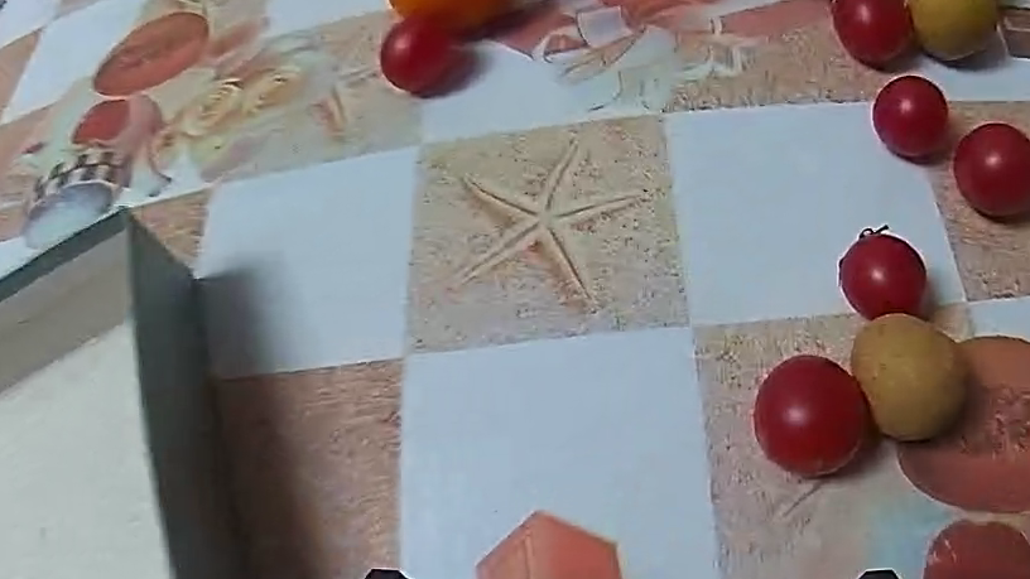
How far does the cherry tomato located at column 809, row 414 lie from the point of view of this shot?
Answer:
About 0.143 meters.
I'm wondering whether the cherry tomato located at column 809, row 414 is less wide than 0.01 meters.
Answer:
no
